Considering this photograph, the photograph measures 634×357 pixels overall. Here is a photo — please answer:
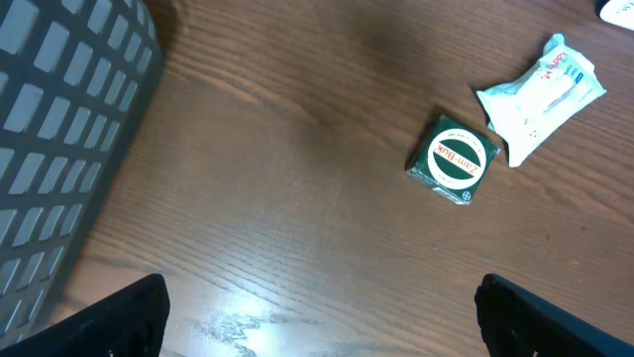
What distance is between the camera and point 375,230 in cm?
31.5

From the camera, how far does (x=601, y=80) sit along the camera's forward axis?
337 mm

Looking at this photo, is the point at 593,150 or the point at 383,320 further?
the point at 593,150

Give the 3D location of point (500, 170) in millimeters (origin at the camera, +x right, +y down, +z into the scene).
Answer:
(184, -9, 325)

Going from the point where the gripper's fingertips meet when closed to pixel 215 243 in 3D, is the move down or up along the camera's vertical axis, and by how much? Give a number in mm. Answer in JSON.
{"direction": "down", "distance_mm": 27}

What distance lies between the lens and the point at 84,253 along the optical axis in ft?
0.98

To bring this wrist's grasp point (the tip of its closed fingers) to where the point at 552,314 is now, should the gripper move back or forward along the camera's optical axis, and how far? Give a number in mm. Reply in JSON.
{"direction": "back", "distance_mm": 28}

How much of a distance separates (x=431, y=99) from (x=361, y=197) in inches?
4.88

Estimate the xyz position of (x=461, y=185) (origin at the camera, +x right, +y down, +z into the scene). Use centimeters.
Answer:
(13.0, 0.6, 29.5)

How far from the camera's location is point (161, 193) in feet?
1.01

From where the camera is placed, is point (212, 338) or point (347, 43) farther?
point (347, 43)

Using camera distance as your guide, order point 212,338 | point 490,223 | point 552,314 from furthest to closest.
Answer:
point 490,223 → point 212,338 → point 552,314

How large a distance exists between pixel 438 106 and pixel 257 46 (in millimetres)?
193

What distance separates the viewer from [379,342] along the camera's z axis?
1.006 feet

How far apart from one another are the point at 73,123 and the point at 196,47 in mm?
152

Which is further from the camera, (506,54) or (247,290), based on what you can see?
(506,54)

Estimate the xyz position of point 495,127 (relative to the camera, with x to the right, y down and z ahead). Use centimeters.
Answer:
(17.5, -5.1, 31.7)

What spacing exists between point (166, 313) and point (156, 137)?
254mm

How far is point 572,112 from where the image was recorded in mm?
305

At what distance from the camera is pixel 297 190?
1.029 ft

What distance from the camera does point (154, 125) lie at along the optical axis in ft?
1.02

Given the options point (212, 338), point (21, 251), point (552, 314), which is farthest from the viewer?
point (212, 338)

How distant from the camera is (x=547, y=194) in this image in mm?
325

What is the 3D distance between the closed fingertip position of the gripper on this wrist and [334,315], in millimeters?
233

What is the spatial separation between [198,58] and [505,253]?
363mm

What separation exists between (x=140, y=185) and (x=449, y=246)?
0.31m

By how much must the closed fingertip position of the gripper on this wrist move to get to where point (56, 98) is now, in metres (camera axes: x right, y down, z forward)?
(-0.153, -0.081, 0.091)
